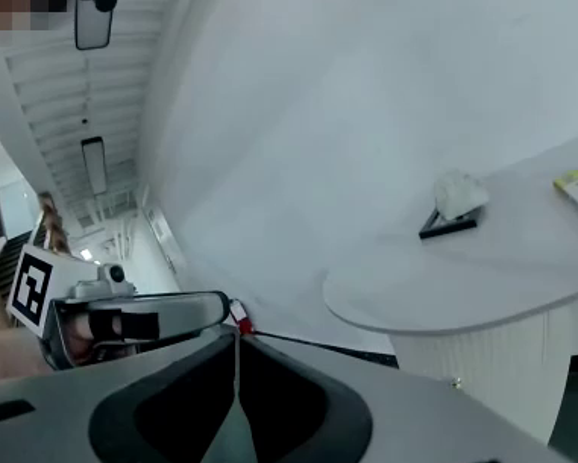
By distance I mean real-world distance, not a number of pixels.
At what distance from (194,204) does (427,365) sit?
1.957 metres

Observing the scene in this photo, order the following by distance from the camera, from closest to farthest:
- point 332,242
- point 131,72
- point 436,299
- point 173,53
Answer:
1. point 436,299
2. point 332,242
3. point 173,53
4. point 131,72

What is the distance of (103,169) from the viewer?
1.994 m

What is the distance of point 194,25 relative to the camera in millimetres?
995

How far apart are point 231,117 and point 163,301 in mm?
1261

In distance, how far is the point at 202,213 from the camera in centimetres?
186.9

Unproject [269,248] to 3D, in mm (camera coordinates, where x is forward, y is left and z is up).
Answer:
(1423, 121, -105)

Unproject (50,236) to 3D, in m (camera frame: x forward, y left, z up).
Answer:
(1.592, 2.454, -0.066)

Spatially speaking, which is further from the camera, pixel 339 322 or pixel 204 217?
pixel 204 217

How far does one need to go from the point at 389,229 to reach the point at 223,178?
106.3 centimetres

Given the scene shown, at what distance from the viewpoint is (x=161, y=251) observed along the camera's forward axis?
363.3cm

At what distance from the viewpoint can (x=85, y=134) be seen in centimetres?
171.0

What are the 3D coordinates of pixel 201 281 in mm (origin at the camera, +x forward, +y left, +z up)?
(2650, 1075, -634)

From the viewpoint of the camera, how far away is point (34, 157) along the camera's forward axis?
48.32 inches

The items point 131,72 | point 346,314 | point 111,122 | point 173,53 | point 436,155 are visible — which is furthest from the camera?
point 111,122

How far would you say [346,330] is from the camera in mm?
1233

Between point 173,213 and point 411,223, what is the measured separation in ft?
7.843

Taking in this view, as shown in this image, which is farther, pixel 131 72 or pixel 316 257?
pixel 131 72

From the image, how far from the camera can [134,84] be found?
1.567m

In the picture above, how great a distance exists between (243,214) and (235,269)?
591 mm

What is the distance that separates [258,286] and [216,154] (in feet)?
3.321

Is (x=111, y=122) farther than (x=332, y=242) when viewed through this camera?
Yes

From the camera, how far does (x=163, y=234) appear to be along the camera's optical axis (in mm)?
3102
